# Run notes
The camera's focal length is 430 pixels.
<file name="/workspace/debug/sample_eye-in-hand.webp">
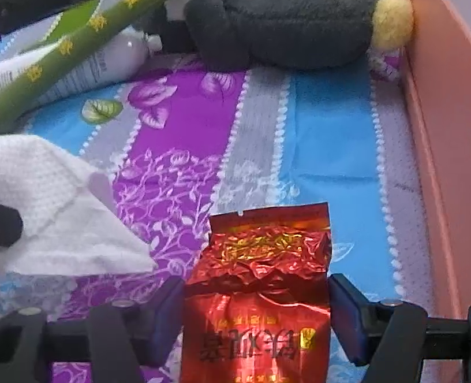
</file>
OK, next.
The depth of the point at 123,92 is 389 millimeters.
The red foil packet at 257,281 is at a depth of 139 millimeters.
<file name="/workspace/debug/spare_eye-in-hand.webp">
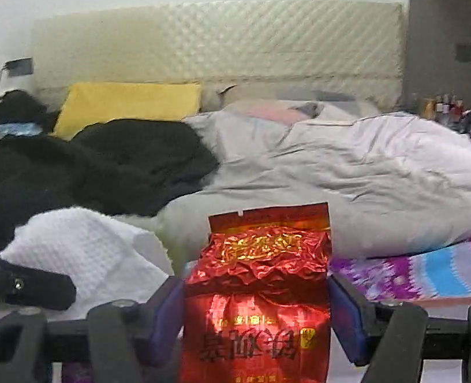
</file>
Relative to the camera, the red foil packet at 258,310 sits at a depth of 134 millimeters.
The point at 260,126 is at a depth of 1243 millimeters.
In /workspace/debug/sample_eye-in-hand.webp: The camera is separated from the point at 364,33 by 311 millimeters.
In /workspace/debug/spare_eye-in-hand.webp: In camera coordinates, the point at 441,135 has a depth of 1264 millimeters.
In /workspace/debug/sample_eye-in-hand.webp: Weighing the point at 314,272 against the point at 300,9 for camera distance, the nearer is the point at 314,272.
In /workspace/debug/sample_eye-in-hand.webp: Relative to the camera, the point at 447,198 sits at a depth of 204 millimeters.
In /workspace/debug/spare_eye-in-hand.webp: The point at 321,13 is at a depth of 1829 millimeters.
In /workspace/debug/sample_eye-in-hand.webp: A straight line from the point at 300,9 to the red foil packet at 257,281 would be 253 millimeters long.
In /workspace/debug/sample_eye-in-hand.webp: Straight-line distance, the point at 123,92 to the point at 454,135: 298 millimeters.
